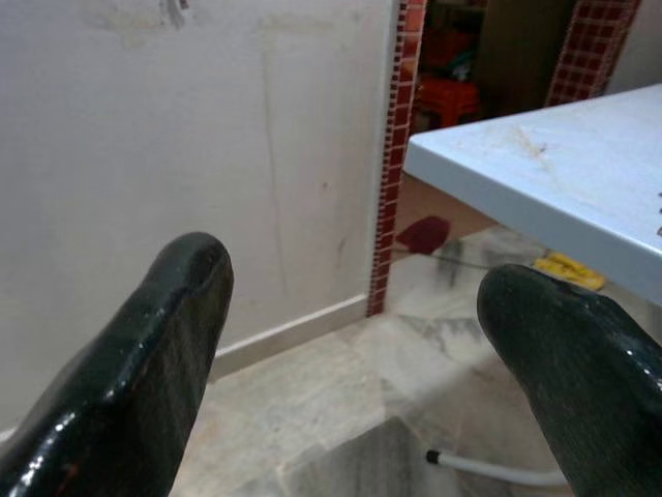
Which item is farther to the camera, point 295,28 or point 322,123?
point 322,123

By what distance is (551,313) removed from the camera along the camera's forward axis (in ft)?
0.258

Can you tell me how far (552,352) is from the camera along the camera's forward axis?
0.254ft

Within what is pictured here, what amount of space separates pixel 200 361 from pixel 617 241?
37.0cm

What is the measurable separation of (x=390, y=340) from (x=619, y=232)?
2.905 feet

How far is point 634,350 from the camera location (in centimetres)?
6.4

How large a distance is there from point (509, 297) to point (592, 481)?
0.037 meters

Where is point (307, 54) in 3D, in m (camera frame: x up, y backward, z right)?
(0.373, -0.811, -0.045)

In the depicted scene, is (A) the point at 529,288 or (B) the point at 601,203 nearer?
(A) the point at 529,288

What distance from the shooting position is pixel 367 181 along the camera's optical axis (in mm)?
1026

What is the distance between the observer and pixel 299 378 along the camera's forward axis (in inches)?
41.89

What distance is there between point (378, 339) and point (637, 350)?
115.1 centimetres

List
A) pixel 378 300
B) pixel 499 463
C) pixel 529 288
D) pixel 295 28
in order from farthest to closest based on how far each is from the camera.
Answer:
pixel 378 300 > pixel 499 463 > pixel 295 28 > pixel 529 288

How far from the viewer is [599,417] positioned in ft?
0.218

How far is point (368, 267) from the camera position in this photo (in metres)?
1.177

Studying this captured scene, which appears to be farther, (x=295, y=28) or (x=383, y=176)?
(x=383, y=176)

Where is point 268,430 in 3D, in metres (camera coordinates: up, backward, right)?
(-0.414, -0.945, -0.142)

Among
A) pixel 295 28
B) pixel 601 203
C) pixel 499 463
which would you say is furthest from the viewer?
pixel 499 463

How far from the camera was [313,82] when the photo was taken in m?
0.840

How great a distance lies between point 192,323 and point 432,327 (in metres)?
1.219

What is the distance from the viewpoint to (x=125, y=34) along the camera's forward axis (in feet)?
2.100

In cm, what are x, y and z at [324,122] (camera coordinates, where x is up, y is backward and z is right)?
(26.4, -89.0, -1.5)

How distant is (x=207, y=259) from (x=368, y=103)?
0.902m
